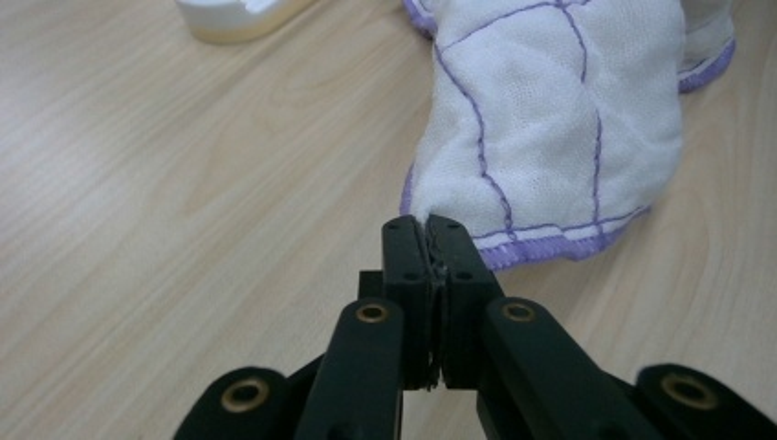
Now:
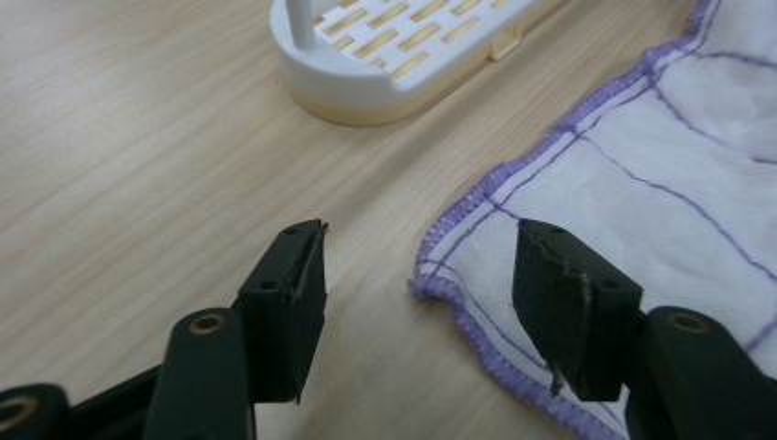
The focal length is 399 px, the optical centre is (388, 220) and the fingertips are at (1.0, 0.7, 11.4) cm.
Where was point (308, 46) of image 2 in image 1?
out of view
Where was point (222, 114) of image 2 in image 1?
[149, 51]
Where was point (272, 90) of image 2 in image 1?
[180, 36]
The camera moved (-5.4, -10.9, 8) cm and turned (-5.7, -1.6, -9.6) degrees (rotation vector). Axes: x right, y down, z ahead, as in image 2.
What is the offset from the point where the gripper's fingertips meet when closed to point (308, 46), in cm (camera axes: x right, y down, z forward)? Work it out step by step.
Match in image 1: out of view, so can't triangulate
Estimated depth ~ 13.5 cm
Right of the camera = (x - centre x) * depth / focal length = (308 - 388) * 13.5 / 399 = -2.7 cm
Down from the camera = (y - centre y) * depth / focal length = (46 - 220) * 13.5 / 399 = -5.9 cm
From the fingertips = (right, down, depth) - fingertips = (-2.7, -5.9, 13.5) - (1.0, 0.7, 11.4) = (-3.7, -6.6, 2.1) cm
If I closed now, would that point be between the fingertips? no
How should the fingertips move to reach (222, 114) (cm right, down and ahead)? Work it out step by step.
Match in image 1: (149, 51)
Lens distortion: small
With the camera's turn undone = (149, 51) rotated by (5.7, 1.6, 9.6) degrees = (187, -34)
Parallax in y = -34 - 114 = -148 px
Pixels from centre = -34 - 220 = -254 px
Depth = (focal length * move down - pixels from centre * move ahead) / parallax = (399 * (-10.9) - (-254) * 8) / (-148) = (-4349.1 - (-2032)) / (-148) = -2317.1 / (-148) = 15.7 cm
Right of the camera = (x - centre x) * depth / focal length = (222 - 388) * 15.7 / 399 = -6.5 cm
Down from the camera = (y - centre y) * depth / focal length = (114 - 220) * 15.7 / 399 = -4.2 cm
From the fingertips = (right, down, depth) - fingertips = (-6.5, -4.2, 15.7) - (1.0, 0.7, 11.4) = (-7.5, -4.9, 4.3) cm
If I closed now, would that point be between the fingertips? no
